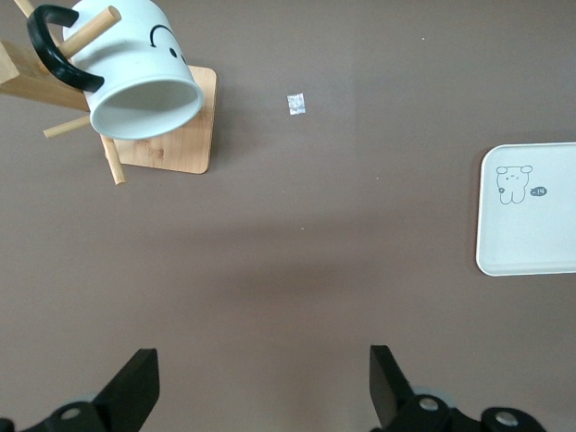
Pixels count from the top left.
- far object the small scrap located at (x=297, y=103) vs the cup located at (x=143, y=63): the small scrap
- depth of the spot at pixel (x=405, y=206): 59.3 cm
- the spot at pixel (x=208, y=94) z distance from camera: 55.5 cm
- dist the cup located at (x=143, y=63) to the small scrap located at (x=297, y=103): 32.2 cm
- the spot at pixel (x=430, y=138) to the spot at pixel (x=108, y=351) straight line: 66.1 cm
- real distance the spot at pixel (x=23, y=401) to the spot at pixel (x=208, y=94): 64.0 cm
